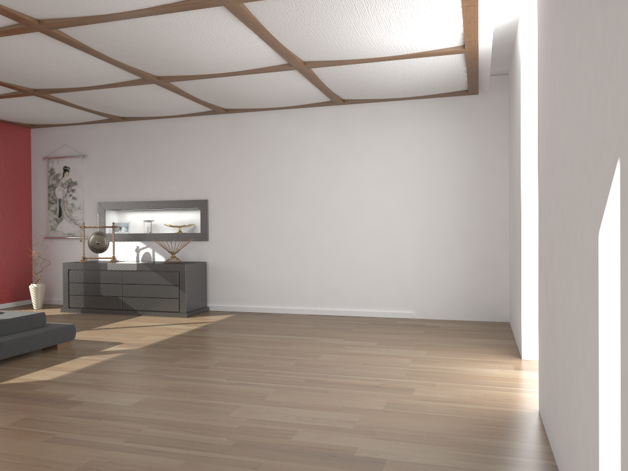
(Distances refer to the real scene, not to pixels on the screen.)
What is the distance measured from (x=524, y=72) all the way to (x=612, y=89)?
119 inches

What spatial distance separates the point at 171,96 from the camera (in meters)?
5.56

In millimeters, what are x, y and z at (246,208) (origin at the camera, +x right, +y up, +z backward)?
(-818, 322, -6566)

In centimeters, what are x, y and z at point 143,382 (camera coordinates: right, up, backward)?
(-111, -95, -353)

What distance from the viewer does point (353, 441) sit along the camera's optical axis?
252 cm

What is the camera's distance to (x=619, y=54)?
1.23 m

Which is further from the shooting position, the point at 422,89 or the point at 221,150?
the point at 221,150

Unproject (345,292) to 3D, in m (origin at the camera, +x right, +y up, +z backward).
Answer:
(0.36, -0.66, -6.22)

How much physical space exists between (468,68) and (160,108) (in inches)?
129

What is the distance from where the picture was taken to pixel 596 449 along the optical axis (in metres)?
1.49

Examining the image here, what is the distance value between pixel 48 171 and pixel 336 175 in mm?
4032

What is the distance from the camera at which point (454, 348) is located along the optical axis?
446cm

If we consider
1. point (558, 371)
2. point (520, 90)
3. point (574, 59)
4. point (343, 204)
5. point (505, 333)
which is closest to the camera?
point (574, 59)

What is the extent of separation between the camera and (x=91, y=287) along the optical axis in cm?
656

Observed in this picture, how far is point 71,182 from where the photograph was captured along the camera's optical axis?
7.28 m

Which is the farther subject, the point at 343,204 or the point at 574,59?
the point at 343,204

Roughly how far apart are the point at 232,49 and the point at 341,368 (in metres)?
2.48

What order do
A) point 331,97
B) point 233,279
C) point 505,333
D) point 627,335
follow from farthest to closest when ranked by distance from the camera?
point 233,279 > point 331,97 > point 505,333 > point 627,335

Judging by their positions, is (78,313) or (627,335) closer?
(627,335)

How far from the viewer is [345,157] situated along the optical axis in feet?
20.4

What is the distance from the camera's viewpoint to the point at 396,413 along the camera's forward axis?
290 cm

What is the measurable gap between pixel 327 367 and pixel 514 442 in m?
1.61

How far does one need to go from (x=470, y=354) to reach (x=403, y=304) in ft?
5.87
